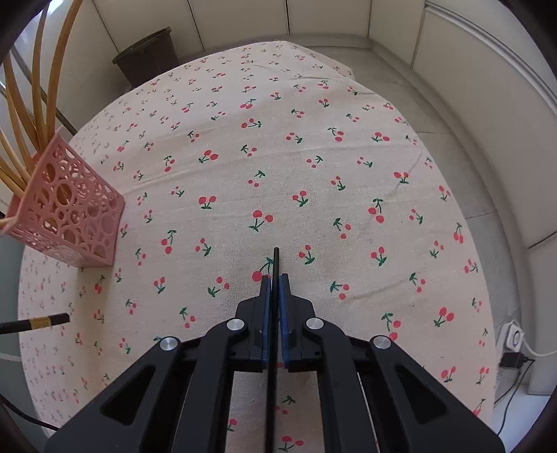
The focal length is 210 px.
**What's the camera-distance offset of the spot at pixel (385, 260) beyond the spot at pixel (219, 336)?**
It's 5.4 cm farther away.

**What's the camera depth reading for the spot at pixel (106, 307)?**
Approximately 13.0 cm.

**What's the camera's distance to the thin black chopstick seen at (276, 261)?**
I'd estimate 12.9 cm.

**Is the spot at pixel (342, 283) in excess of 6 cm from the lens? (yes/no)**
Yes

